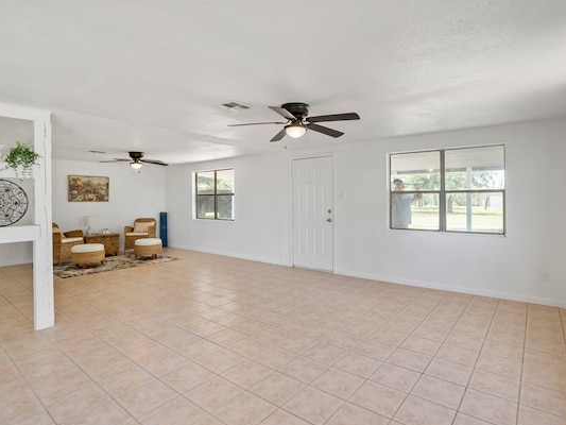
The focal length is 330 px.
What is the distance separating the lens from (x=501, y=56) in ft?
7.16

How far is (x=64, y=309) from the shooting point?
424 cm

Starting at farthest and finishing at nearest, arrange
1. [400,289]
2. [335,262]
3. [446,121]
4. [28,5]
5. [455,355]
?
[335,262] → [400,289] → [446,121] → [455,355] → [28,5]

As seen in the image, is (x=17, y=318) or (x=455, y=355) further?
(x=17, y=318)

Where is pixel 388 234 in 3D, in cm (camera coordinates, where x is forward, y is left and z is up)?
(521, -171, -35)

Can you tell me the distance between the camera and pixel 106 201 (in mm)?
8731

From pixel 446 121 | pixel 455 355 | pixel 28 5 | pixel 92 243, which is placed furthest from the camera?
pixel 92 243

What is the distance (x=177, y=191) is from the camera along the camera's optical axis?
367 inches

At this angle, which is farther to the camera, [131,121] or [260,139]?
[260,139]

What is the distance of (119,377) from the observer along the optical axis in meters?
2.62

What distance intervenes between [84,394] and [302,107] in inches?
116

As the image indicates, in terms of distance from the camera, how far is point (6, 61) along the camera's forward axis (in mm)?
2417

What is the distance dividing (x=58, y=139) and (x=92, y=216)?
3469 millimetres

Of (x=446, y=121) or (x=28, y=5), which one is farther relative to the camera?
(x=446, y=121)

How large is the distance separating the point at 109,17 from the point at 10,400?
2.58 m

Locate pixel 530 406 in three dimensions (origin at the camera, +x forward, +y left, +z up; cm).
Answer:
(206, -162, -127)

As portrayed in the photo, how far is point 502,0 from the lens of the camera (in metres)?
1.56

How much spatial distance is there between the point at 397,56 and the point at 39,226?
381 cm

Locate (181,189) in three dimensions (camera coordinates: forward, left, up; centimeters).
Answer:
(920, 278, 63)

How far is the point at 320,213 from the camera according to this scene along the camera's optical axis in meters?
6.12

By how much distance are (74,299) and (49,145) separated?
2167mm

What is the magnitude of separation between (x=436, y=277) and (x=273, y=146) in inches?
138

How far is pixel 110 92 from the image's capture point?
308cm
